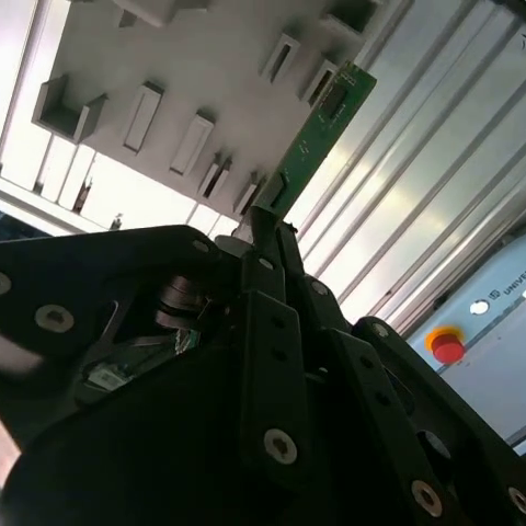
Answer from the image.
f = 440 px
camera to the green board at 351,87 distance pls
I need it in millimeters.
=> 162mm
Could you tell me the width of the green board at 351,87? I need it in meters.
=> 0.014m
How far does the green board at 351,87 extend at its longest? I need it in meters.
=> 0.061m
